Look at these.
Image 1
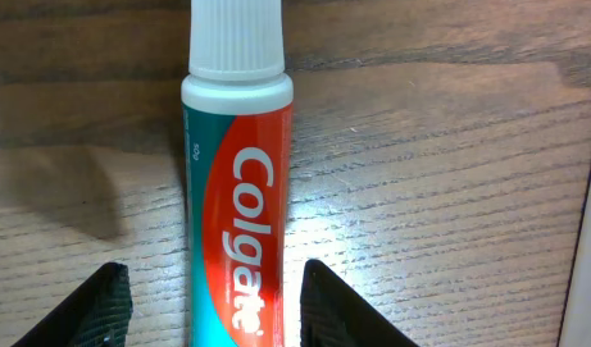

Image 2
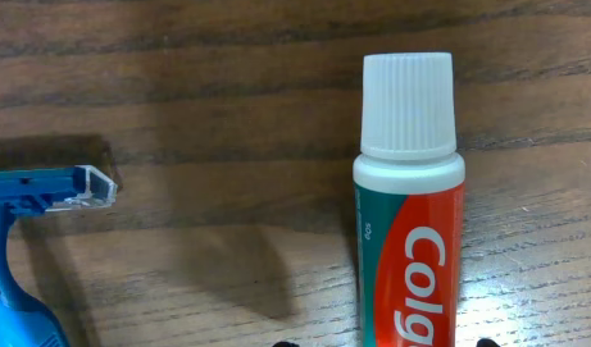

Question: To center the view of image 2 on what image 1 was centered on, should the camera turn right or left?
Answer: right

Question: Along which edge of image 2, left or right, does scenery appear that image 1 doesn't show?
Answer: left

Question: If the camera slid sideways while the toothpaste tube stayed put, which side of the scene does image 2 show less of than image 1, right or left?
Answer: right

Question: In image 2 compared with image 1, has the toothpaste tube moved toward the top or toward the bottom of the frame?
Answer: toward the bottom

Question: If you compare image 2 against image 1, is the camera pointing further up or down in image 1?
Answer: down

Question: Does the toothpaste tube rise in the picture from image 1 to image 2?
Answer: no

